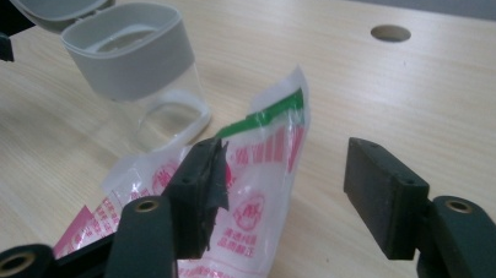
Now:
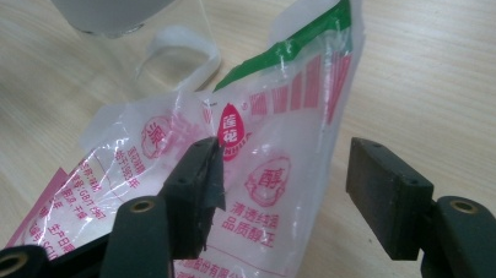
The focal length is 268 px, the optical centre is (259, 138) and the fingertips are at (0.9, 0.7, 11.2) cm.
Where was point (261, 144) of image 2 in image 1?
[243, 186]
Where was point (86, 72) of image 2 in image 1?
[92, 123]
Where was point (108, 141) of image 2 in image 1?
[125, 184]
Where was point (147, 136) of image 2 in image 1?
[158, 180]
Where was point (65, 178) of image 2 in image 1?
[91, 213]
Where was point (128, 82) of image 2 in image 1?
[133, 135]
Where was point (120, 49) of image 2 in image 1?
[133, 110]
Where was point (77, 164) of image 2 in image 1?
[102, 202]
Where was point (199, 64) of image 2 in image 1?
[193, 119]
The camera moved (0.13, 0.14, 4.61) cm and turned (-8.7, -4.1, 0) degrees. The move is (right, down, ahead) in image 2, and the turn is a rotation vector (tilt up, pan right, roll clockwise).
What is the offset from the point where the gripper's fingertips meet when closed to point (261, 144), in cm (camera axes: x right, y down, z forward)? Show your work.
Same point in image 1: (243, 186)
Lens distortion: small
Without the rotation = (243, 186) rotated by (8.7, 4.1, 0) degrees = (262, 145)
Disparity in x = 262 - 261 = 1 px, too small to triangulate
Depth by eye: about 12.0 cm
Right of the camera = (x - centre x) * depth / focal length = (261 - 259) * 12.0 / 268 = 0.1 cm
Down from the camera = (y - centre y) * depth / focal length = (144 - 138) * 12.0 / 268 = 0.3 cm
From the fingertips = (right, down, depth) - fingertips = (0.1, 0.3, 12.0) - (0.9, 0.7, 11.2) = (-0.8, -0.4, 0.8) cm
Would the fingertips close on that exact spot? maybe
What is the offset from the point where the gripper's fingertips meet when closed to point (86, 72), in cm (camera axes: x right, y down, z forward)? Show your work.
Same point in image 1: (92, 123)
Lens distortion: small
Without the rotation = (92, 123) rotated by (8.7, 4.1, 0) degrees = (115, 83)
Disparity in x = 115 - 86 = 29 px
Pixels from centre = 115 - 259 = -144 px
Depth = (focal length * move right - pixels from centre * move ahead) / disparity = (268 * 0.13 - (-144) * 4.61) / 29 = (34.84 - (-663.84)) / 29 = 698.68 / 29 = 24.1 cm
Right of the camera: about -15.7 cm
Down from the camera: about -6.0 cm
From the fingertips = (right, down, depth) - fingertips = (-15.7, -6.0, 24.1) - (0.9, 0.7, 11.2) = (-16.6, -6.7, 12.9) cm
Would the fingertips close on that exact spot? no
